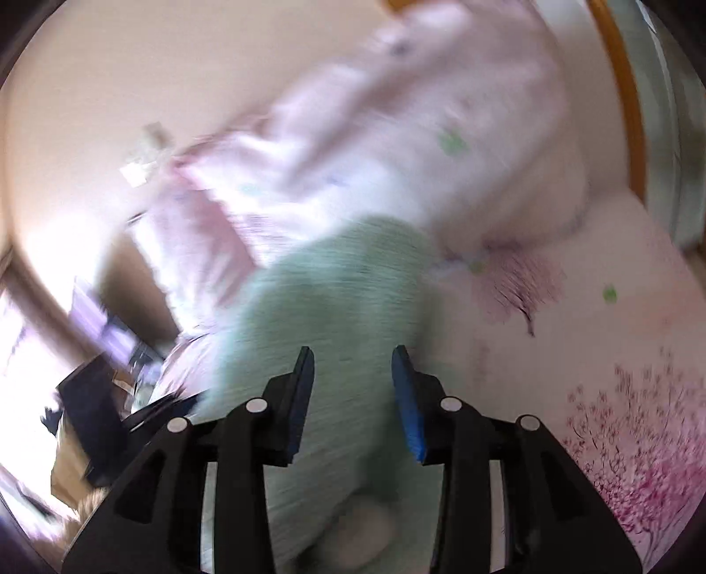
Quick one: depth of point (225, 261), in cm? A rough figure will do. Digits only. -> 52
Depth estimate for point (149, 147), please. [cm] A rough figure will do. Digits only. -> 42
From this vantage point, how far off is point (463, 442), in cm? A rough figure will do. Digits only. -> 6
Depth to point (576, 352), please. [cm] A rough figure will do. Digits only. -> 19
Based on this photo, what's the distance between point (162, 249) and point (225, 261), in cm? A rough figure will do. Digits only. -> 18
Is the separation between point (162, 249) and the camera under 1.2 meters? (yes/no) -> yes
